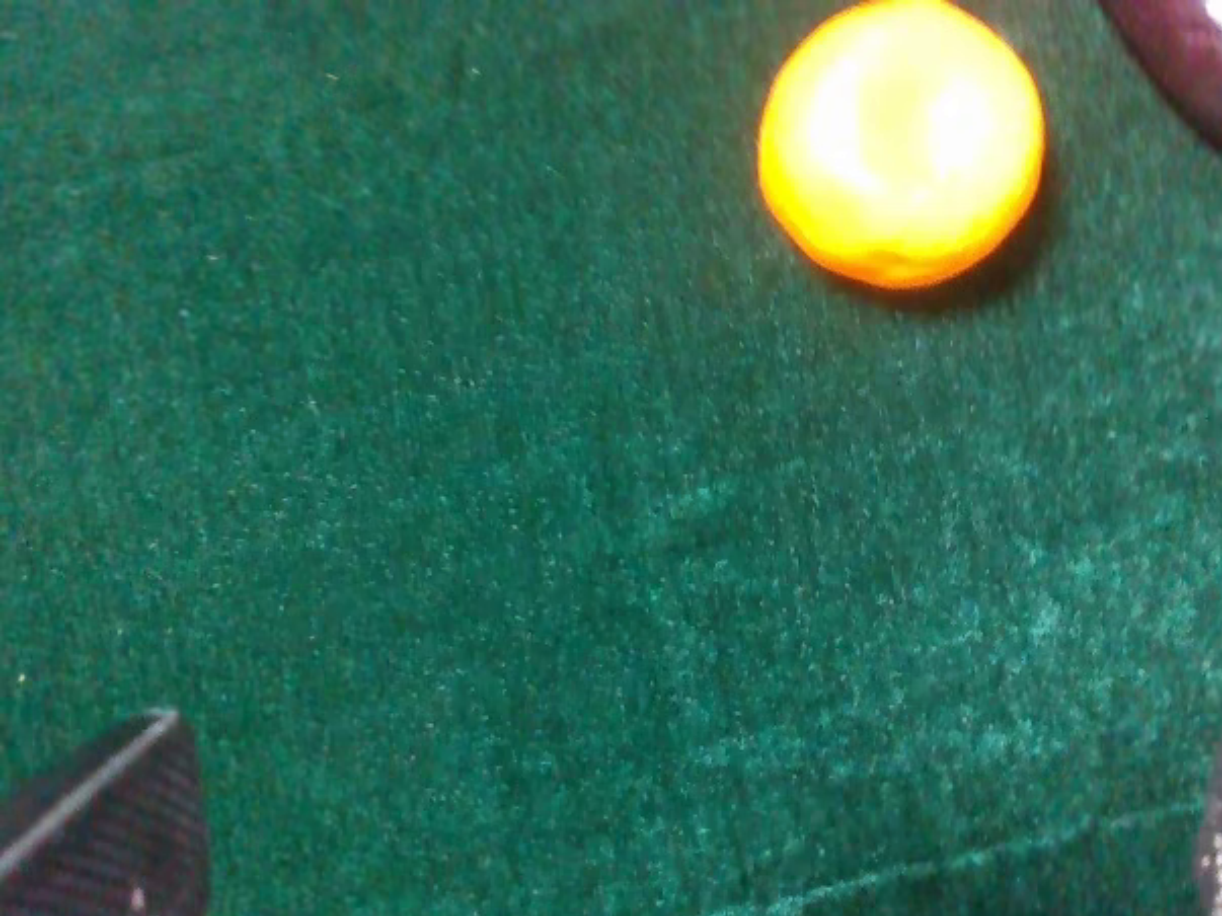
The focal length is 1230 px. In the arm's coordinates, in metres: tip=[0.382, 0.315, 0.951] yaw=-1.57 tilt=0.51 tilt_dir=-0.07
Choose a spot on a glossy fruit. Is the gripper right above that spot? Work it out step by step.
Glossy fruit: at (902, 122)
Where the gripper would land: (641, 681)
Error right in the image ≈ 0.067 m
Error up in the image ≈ 0.144 m
Image right, in the arm's axes = (cos(yaw), sin(yaw)) = (cos(-1.57), sin(-1.57)) = (0.001, -1.000)
Image up, in the arm's axes = (-sin(yaw), cos(yaw)) = (1.000, 0.001)
Move = error right × image right + error up × image up = 0.067 × (0.001, -1.000) + 0.144 × (1.000, 0.001) = (0.144, -0.067) m
New position = tip + move = (0.382, 0.315) + (0.144, -0.067) = (0.526, 0.248) m
Distance to move = √(0.144² + (-0.067)²) = 0.159 m
Lined up (within 0.02 m)? 0.159 ≥ 0.02, so no
